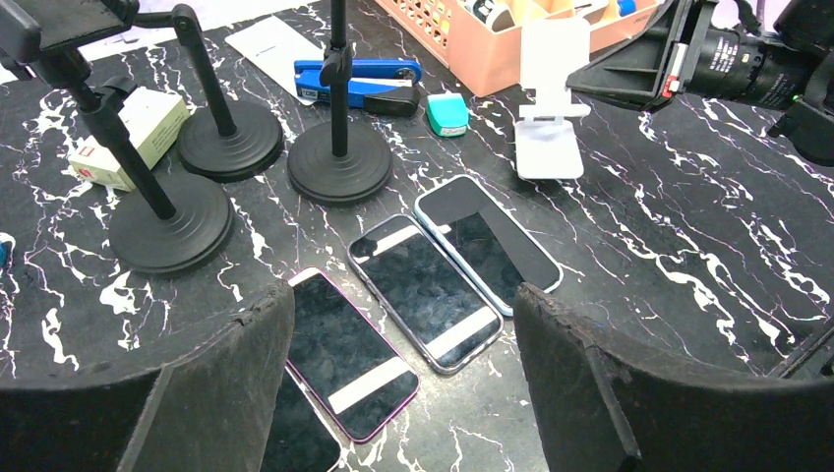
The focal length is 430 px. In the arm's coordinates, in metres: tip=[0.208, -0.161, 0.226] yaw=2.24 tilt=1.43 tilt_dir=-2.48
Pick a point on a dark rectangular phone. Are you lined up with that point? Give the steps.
Dark rectangular phone: pixel (499, 255)
Spot straight below the gripper: (385, 406)
Offset right in the image: about 0.103 m
Offset up in the image: about 0.137 m
Image right, in the arm's axes = (cos(yaw), sin(yaw)) = (cos(2.24), sin(2.24)) = (-0.620, 0.784)
Image up, in the arm's axes = (-sin(yaw), cos(yaw)) = (-0.784, -0.620)
Move = offset right * image right + offset up * image up = 0.103 * (-0.620, 0.784) + 0.137 * (-0.784, -0.620) = (-0.171, -0.004) m
New position = tip + move = (0.208, -0.161) + (-0.171, -0.004) = (0.037, -0.165) m
Distance to move = sqrt((-0.171)^2 + (-0.004)^2) = 0.171 m
Lined up (within 0.02 m)? 0.171 >= 0.02, so no
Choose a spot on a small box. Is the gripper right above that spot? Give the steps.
Small box: pixel (154, 113)
Spot straight below the gripper: (385, 406)
Offset right in the image: about -0.250 m
Offset up in the image: about 0.278 m
Image right, in the arm's axes = (cos(yaw), sin(yaw)) = (cos(2.24), sin(2.24)) = (-0.620, 0.784)
Image up, in the arm's axes = (-sin(yaw), cos(yaw)) = (-0.784, -0.620)
Move = offset right * image right + offset up * image up = -0.250 * (-0.620, 0.784) + 0.278 * (-0.784, -0.620) = (-0.063, -0.368) m
New position = tip + move = (0.208, -0.161) + (-0.063, -0.368) = (0.145, -0.529) m
Distance to move = sqrt((-0.063)^2 + (-0.368)^2) = 0.373 m
Lined up (within 0.02 m)? 0.373 >= 0.02, so no
